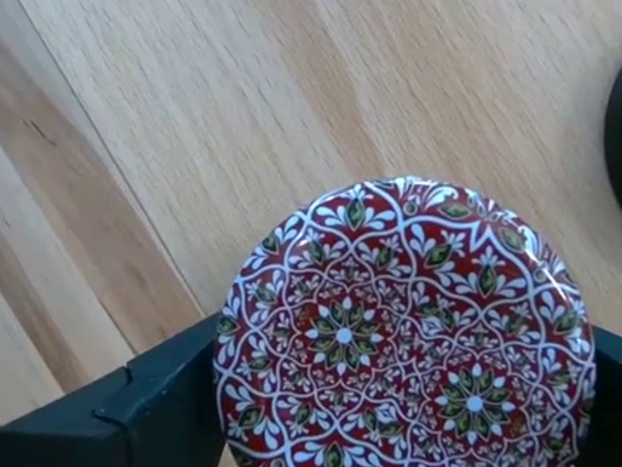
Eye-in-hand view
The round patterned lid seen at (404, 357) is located 1.4in from the end effector's fingertips.
